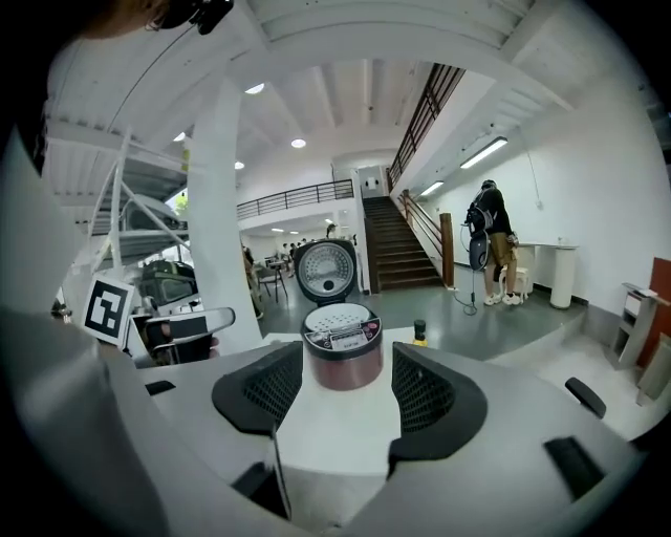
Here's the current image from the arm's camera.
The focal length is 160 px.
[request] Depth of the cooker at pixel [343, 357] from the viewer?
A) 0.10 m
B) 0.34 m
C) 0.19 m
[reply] B
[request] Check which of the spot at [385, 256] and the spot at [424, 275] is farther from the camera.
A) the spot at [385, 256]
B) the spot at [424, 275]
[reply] A
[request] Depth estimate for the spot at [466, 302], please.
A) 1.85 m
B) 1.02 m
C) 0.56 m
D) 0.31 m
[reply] A
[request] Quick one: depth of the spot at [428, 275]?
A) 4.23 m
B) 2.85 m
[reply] B
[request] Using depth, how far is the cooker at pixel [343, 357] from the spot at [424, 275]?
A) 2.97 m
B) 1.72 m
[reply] A
